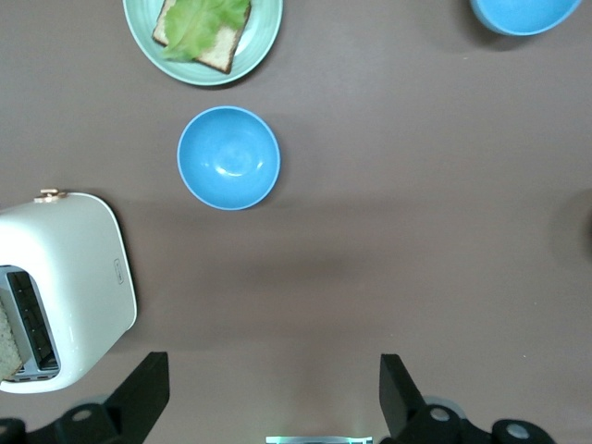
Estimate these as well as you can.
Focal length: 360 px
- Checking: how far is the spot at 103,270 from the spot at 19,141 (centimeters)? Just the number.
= 23.6
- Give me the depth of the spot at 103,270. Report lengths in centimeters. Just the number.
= 48.3
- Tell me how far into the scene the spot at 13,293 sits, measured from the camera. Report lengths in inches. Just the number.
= 16.3
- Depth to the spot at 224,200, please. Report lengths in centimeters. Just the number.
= 50.0
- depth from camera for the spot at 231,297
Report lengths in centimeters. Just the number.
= 58.1
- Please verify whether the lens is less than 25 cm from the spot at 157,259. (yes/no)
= no
